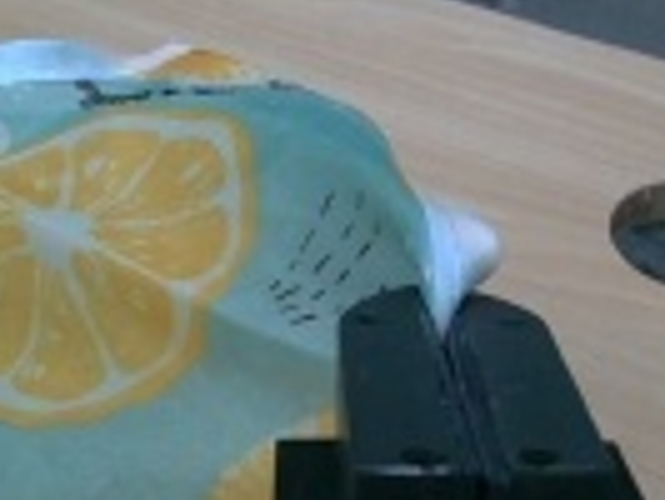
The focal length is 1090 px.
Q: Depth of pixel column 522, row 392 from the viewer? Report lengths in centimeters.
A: approximately 9cm
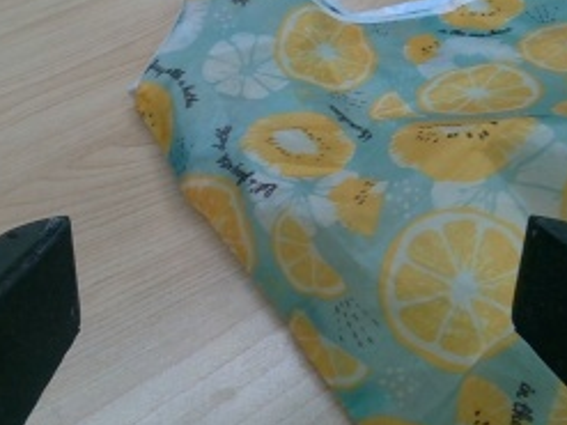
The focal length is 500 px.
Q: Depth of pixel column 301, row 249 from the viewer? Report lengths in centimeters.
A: approximately 18cm
